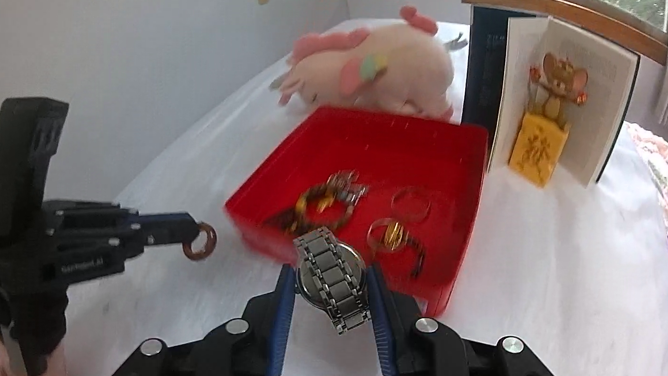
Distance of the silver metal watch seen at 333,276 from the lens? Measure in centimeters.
around 11.7 centimetres

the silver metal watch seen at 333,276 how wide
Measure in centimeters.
around 3.0 centimetres

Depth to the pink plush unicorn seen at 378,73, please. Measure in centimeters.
around 41.5 centimetres

